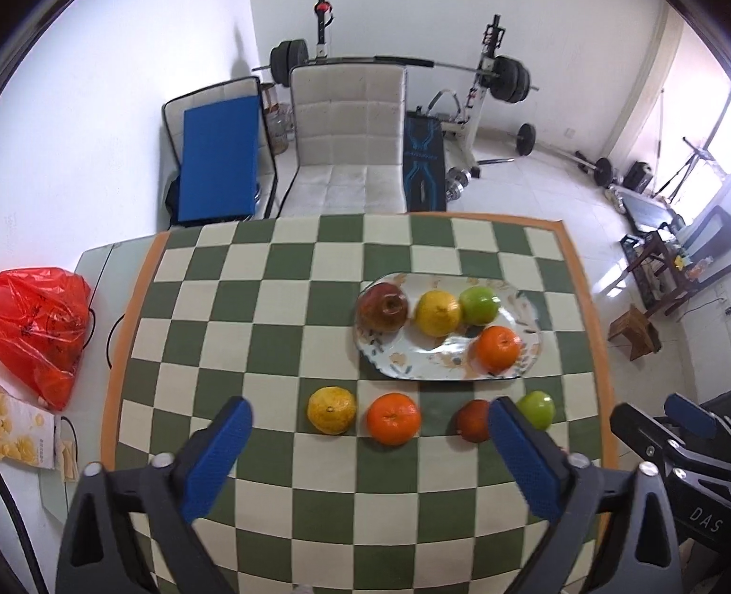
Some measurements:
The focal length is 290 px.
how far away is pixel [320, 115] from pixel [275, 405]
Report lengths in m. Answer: Approximately 0.957 metres.
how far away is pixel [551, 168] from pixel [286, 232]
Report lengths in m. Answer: Approximately 2.390 metres.
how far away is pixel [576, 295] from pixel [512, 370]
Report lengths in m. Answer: Approximately 0.235 metres.
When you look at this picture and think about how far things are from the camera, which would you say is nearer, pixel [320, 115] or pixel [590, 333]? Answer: Pixel [590, 333].
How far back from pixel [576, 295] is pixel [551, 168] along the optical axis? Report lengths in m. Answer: Approximately 1.441 metres.
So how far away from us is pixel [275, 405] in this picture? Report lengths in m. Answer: Approximately 0.351 metres.
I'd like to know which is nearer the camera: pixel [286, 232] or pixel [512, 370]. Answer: Pixel [512, 370].
